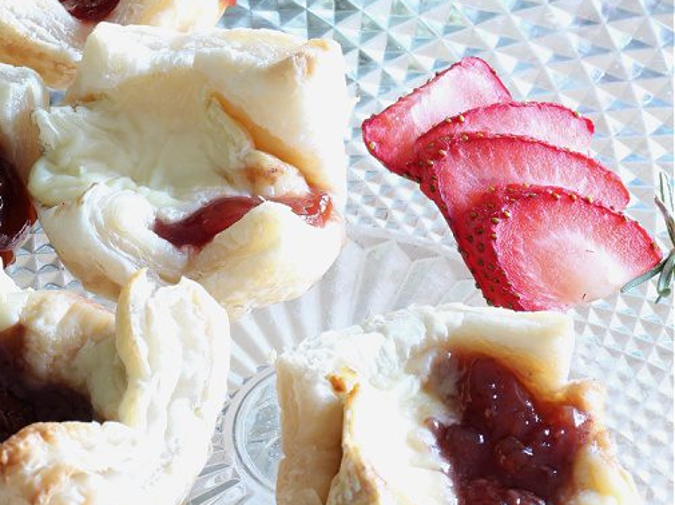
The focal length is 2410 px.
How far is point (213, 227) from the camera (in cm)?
39.5
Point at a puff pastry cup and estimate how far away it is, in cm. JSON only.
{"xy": [198, 162], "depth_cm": 40.5}
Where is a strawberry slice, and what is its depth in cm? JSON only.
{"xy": [550, 247], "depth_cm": 41.7}
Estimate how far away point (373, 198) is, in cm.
43.9
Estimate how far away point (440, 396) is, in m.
0.39
